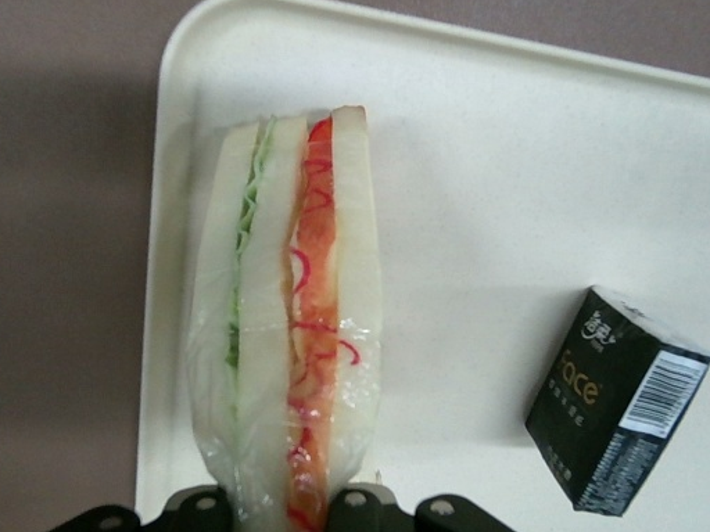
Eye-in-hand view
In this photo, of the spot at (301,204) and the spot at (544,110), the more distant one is the spot at (544,110).
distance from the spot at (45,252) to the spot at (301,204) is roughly 12.9 cm
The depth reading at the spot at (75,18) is 18.8 cm.
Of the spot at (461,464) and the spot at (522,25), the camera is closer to the spot at (522,25).
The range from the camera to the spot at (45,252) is 21.4 cm.
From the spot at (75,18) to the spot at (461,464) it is 24.8 cm.
